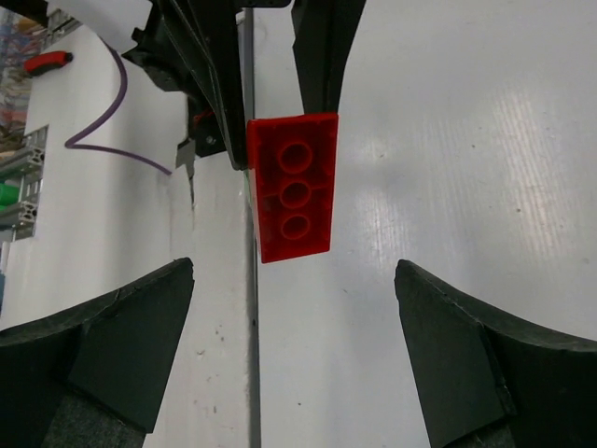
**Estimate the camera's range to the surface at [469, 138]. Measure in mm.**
355

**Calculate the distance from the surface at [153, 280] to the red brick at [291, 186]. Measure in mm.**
60

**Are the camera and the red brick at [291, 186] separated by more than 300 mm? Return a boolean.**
false

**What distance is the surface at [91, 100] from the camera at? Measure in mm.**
703

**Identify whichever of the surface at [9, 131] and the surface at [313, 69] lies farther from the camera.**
surface at [9, 131]

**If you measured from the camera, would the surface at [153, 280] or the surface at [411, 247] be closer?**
surface at [153, 280]

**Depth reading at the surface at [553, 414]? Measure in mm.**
57

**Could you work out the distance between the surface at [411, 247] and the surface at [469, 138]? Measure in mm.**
120

